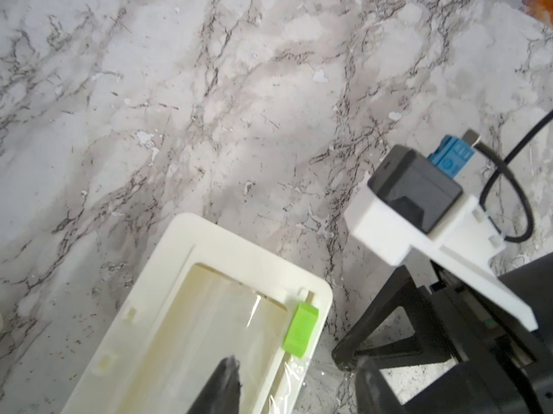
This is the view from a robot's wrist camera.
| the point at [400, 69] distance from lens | 299 mm |
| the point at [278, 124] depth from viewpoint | 266 mm |
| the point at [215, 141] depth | 255 mm |
